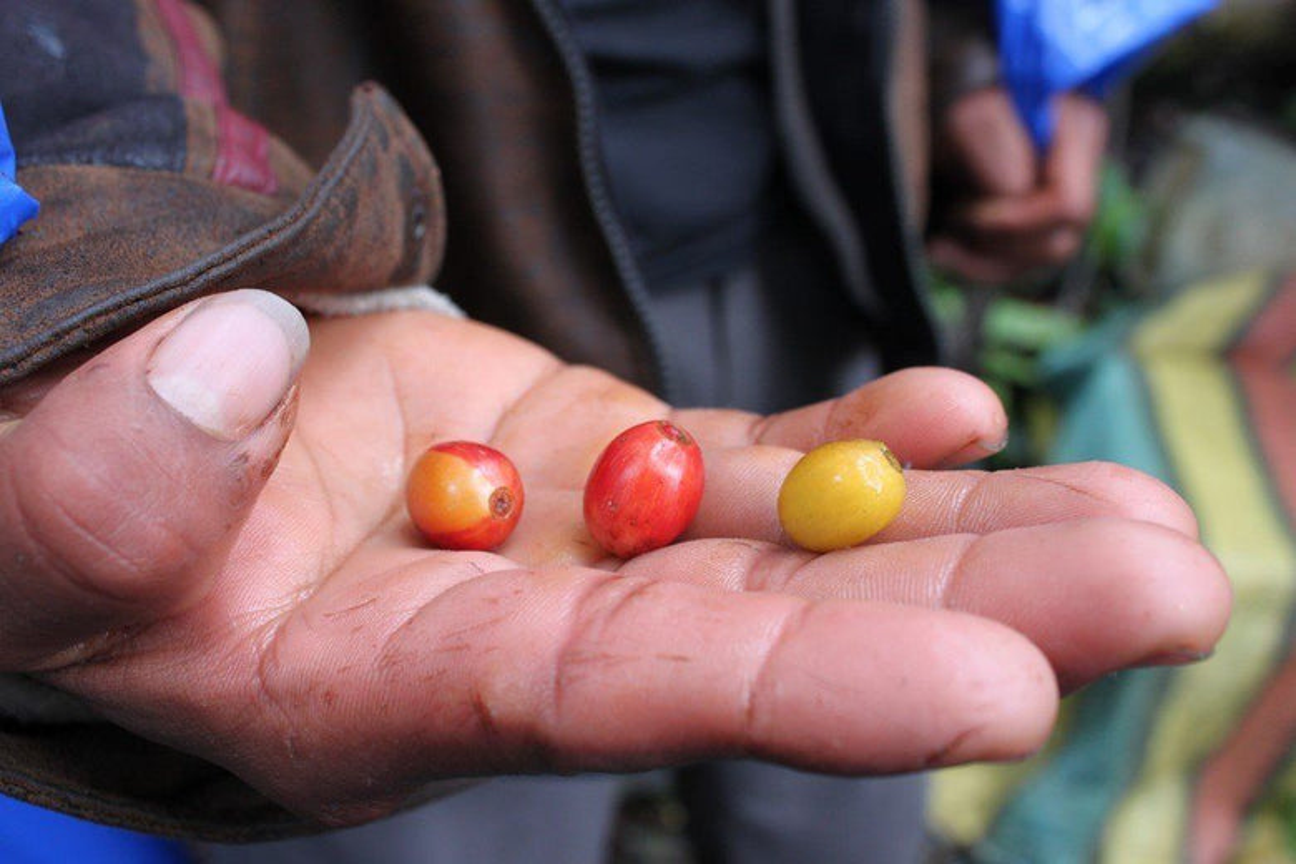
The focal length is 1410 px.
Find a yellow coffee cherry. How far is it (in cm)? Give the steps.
Pixel: (841, 494)
Edge pixels: (783, 529), (899, 462)
Size in the image = √((899 − 783)² + (529 − 462)²) = 134 px
Real size ≈ 1.4 cm
Distance from the camera = focal length × real size / size in the image = 1410 × 1.4 / 134 = 14.7 cm
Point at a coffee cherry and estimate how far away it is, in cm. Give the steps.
Pixel: (643, 489)
Edge pixels: (608, 550), (680, 429)
Size in the image = √((680 − 608)² + (550 − 429)²) = 141 px
Real size ≈ 1.6 cm
Distance from the camera = focal length × real size / size in the image = 1410 × 1.6 / 141 = 16.0 cm
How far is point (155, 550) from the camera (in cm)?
12.3
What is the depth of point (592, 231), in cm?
18.8
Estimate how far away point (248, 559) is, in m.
0.141
